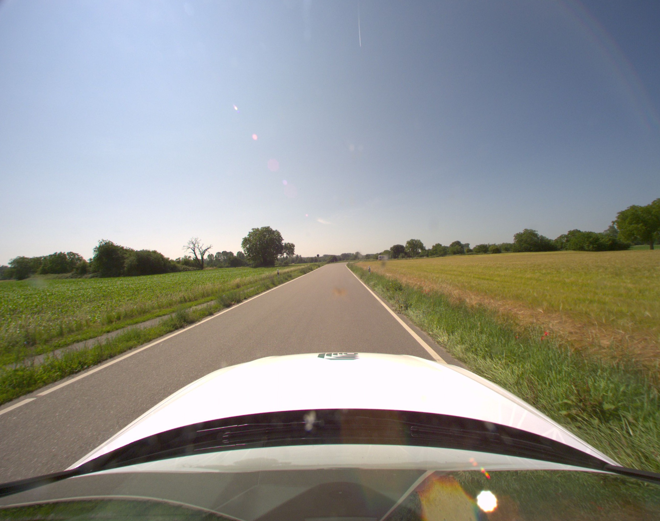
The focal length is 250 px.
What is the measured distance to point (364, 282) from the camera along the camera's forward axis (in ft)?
55.5

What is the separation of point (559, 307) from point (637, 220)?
356 ft

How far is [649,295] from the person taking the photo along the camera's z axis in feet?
26.6

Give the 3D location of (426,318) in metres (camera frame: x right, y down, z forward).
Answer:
(2.13, 1.37, 5.75)

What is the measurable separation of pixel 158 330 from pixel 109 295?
81.9ft

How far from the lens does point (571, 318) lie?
512 cm

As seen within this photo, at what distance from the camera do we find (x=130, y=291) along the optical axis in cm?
2322

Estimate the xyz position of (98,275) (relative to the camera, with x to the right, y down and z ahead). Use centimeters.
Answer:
(-7101, 480, 7426)

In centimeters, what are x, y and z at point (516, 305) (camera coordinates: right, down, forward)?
(472, 120, 640)

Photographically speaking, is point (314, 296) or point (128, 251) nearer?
point (314, 296)

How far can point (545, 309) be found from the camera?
592 cm

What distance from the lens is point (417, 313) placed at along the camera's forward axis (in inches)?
247

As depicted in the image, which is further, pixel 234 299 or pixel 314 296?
pixel 314 296

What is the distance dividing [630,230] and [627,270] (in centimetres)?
9541

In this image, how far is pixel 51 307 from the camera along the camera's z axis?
1686 cm

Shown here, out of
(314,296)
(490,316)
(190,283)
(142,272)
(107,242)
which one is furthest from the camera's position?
(107,242)

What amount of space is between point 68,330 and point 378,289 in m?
11.3

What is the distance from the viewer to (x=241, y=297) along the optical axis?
10.5 meters

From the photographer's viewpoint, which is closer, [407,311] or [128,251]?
[407,311]

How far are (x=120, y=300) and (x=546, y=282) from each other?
1088 inches

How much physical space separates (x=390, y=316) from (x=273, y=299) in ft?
18.4

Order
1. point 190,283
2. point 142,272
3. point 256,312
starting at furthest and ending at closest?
point 142,272, point 190,283, point 256,312

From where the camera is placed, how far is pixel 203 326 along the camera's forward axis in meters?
6.45
